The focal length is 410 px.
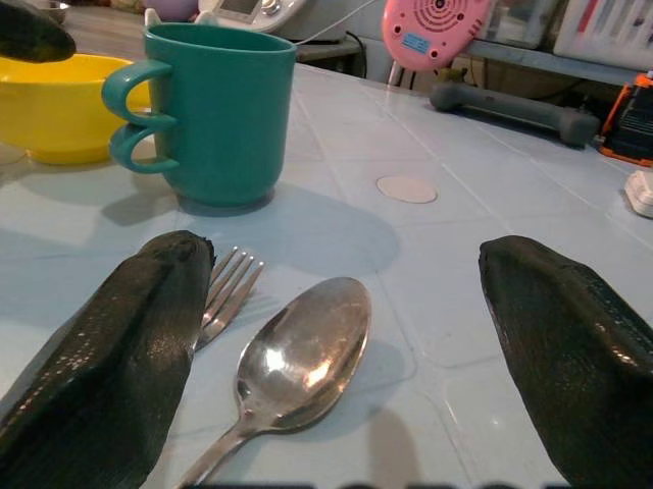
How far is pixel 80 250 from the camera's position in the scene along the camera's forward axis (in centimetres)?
19.1

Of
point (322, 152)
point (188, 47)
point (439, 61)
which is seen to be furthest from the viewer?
point (439, 61)

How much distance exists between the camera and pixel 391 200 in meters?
0.286

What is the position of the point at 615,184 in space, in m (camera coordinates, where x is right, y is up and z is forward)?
(0.268, 0.049, 0.384)

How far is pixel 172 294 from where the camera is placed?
0.074 metres

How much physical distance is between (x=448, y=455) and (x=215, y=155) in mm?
167

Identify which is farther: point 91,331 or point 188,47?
point 188,47

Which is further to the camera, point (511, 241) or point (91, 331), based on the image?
point (511, 241)

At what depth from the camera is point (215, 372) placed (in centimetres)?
14.3

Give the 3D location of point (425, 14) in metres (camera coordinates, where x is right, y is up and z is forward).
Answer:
(0.132, 0.298, 0.553)

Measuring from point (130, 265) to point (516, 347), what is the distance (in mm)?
77

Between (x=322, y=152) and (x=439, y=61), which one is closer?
(x=322, y=152)

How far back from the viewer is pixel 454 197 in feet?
1.003

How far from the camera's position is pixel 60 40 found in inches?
8.22

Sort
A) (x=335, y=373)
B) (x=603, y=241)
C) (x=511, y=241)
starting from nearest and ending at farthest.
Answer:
(x=511, y=241)
(x=335, y=373)
(x=603, y=241)

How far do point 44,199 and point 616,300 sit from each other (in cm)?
25.9

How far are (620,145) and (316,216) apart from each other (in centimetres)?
40.9

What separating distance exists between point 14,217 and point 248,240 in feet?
0.384

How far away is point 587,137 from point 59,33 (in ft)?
1.675

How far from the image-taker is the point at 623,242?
282mm

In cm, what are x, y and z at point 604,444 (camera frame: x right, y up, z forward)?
(4.2, -3.1, 6.2)

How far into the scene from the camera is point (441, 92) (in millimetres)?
536

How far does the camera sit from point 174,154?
0.216 meters
